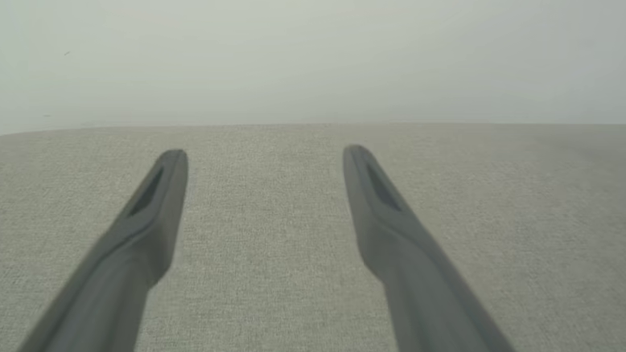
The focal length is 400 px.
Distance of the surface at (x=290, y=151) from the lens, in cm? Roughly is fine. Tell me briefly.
The distance between the lens and the surface at (x=290, y=151) is 43 cm.
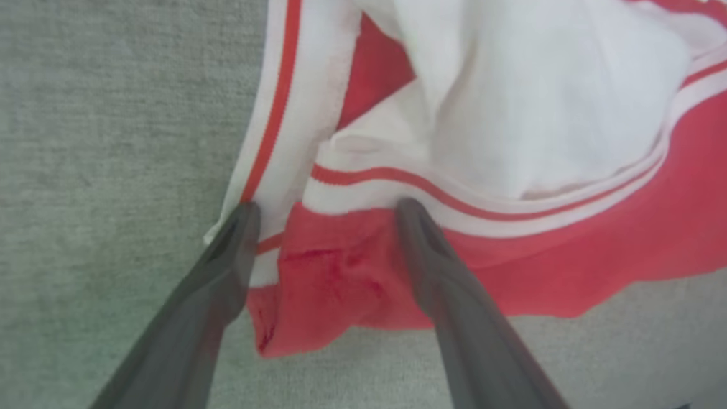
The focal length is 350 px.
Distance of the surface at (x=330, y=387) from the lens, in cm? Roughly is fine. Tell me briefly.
The distance between the lens and the surface at (x=330, y=387) is 12 cm.
